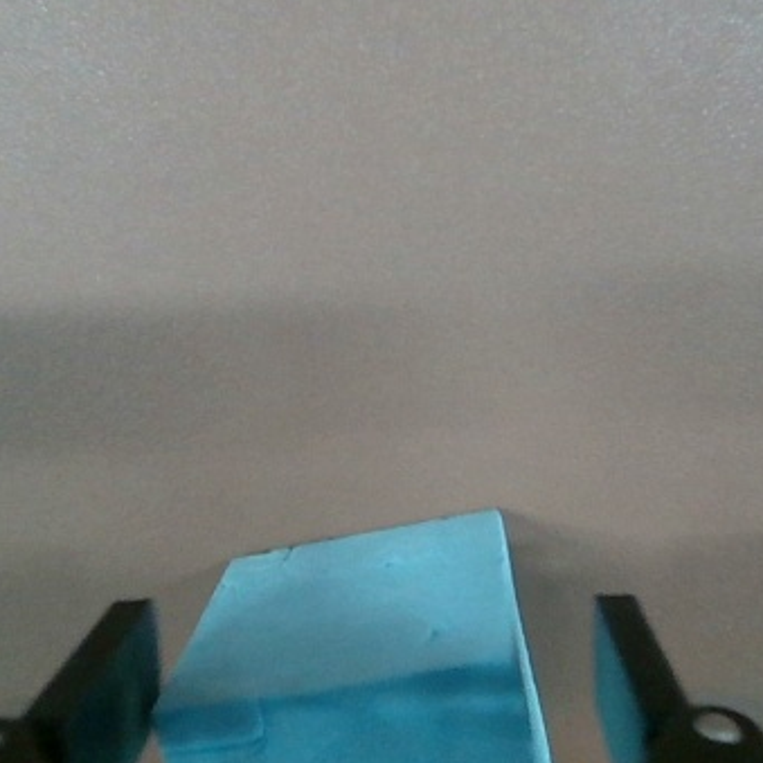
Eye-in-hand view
please estimate depth for the light blue block at (363, 696)
5.1 in
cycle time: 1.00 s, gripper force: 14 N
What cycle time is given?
The cycle time is 1.00 s.
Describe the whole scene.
A light blue, box-shaped object sits at the bottom of the view, between two dark gripper fingers. Behind it is a plain greyish-brown surface with soft shadows and nothing else on it.
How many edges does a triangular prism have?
Nine edges
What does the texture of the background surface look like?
Fine and grainy
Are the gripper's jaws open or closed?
Open
